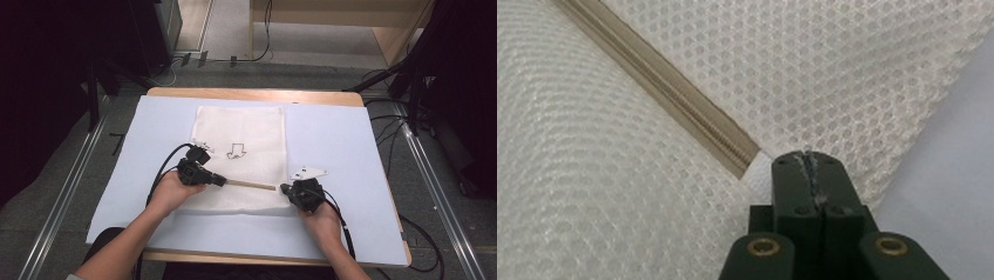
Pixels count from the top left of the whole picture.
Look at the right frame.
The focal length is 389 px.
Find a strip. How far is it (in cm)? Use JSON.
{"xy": [645, 72], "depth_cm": 12.5}
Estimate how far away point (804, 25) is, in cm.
11.3
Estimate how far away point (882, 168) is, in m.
0.10
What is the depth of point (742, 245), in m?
0.07
